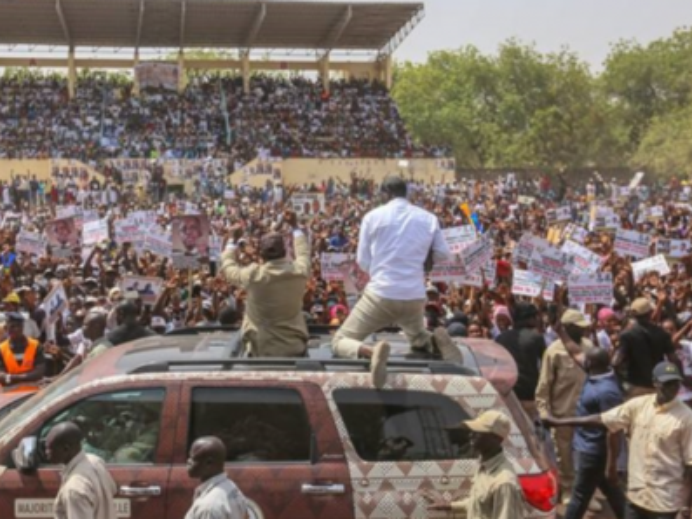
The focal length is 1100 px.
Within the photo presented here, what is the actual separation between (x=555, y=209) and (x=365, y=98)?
22537 mm

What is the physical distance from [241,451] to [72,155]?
4104 cm

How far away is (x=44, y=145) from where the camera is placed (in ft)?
152

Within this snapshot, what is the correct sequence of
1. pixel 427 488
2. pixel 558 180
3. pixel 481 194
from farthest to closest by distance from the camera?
pixel 558 180, pixel 481 194, pixel 427 488

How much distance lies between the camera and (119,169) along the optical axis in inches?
1666

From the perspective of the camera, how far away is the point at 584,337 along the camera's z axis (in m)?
8.74

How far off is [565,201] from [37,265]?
2539 centimetres

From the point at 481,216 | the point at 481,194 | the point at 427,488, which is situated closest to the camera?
the point at 427,488

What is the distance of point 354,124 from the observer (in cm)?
5160

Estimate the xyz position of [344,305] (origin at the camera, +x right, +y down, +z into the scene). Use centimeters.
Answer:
(-2, 53, 1261)

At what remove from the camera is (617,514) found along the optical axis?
7610 millimetres

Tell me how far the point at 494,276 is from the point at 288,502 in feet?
30.1

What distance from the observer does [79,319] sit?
11.4 m

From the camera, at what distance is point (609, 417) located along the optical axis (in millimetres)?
6426

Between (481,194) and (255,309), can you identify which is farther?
(481,194)

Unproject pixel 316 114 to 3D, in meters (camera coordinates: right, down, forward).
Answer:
(-1.40, -6.86, 52.02)

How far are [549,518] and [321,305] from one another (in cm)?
741

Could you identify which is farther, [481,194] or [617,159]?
[617,159]

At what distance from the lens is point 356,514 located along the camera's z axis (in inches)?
213

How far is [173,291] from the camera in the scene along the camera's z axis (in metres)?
12.5

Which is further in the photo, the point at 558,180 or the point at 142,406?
the point at 558,180

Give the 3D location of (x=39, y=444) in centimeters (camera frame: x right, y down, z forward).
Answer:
(-152, 92, 538)

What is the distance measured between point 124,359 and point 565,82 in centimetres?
6956
